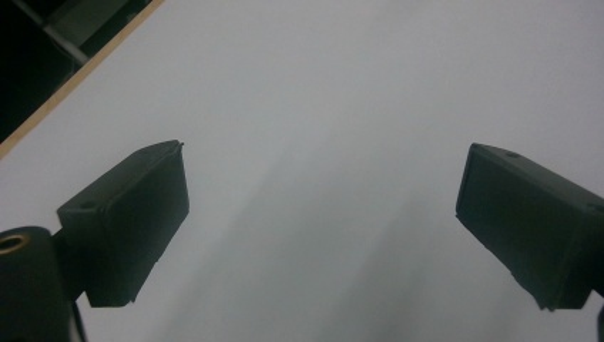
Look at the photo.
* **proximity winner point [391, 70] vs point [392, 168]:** point [392, 168]
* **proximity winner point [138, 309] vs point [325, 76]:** point [138, 309]
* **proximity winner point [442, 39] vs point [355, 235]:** point [355, 235]
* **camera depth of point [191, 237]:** 0.191m
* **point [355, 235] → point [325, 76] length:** 0.120m
